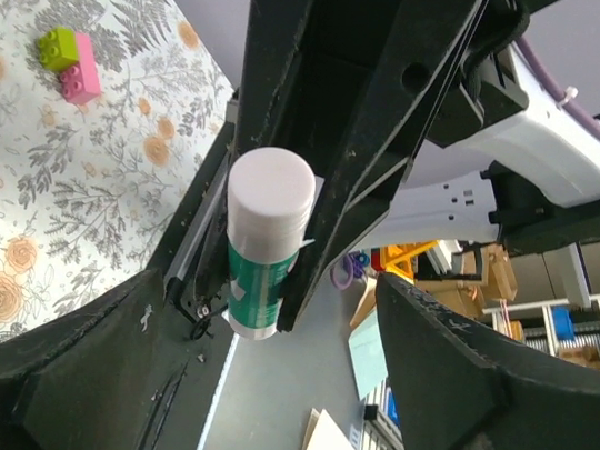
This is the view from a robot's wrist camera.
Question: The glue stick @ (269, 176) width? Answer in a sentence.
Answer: It measures about 1.8 cm.

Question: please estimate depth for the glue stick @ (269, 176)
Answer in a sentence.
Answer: It's about 10.8 cm away.

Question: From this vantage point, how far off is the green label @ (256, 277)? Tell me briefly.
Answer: Depth: 12.6 cm.

